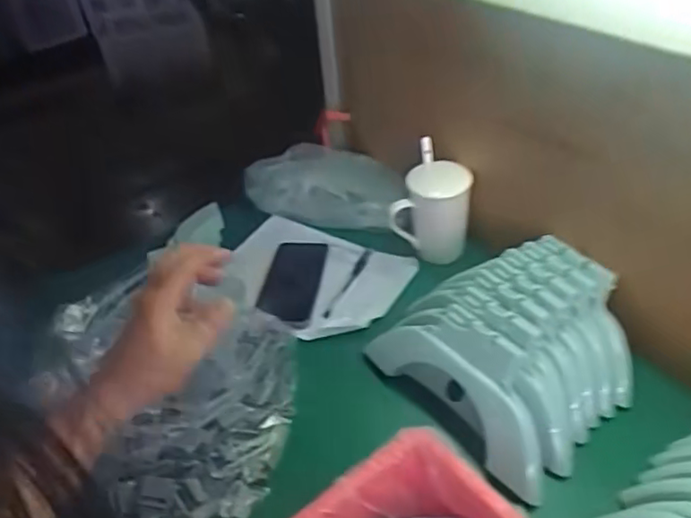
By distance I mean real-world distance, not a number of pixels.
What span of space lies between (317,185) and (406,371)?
0.388m

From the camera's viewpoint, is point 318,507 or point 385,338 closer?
point 318,507

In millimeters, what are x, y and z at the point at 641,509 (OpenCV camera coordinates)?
(260, 221, 552)

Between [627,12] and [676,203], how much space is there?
711mm

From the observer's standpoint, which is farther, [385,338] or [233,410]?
[385,338]

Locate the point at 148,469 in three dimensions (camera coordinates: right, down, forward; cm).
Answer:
(-19.4, 20.8, 63.0)

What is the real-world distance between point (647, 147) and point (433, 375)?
0.317 m

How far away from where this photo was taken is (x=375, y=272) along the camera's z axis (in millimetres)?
901

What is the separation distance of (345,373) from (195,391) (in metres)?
0.182

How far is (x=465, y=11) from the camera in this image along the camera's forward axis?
2.615 feet

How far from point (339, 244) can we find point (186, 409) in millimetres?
387

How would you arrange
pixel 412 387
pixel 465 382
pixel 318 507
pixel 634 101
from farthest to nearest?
pixel 412 387 > pixel 465 382 > pixel 634 101 > pixel 318 507

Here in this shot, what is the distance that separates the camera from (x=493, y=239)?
0.861m

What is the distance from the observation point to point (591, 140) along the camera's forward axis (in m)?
0.662

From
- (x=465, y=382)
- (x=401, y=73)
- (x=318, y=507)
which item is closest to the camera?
(x=318, y=507)

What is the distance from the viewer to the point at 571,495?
613 millimetres

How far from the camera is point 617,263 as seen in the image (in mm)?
716

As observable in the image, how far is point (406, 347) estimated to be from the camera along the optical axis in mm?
714

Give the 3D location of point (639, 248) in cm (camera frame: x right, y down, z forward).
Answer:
(32.2, -1.1, 68.6)

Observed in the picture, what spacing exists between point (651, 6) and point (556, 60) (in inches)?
25.33

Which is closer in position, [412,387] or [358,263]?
[412,387]

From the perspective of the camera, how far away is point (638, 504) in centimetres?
56.4

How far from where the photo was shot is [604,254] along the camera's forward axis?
0.731 m
